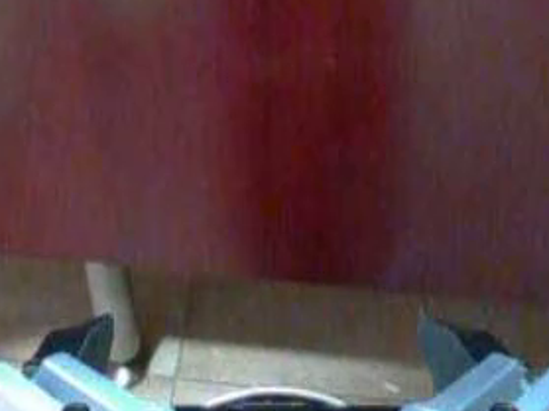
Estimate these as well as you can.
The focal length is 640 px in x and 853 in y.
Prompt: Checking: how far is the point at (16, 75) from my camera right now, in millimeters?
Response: Around 493 mm.

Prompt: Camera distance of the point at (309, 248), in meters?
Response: Looks like 0.563 m.

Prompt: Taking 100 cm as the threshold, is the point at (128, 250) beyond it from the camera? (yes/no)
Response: no

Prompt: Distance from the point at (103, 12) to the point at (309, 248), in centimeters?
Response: Estimated: 23.1 cm.

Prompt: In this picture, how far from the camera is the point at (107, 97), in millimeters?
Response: The camera is 496 mm from the point at (107, 97).

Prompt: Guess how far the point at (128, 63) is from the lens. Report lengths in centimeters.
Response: Roughly 47.8 cm from the viewpoint.

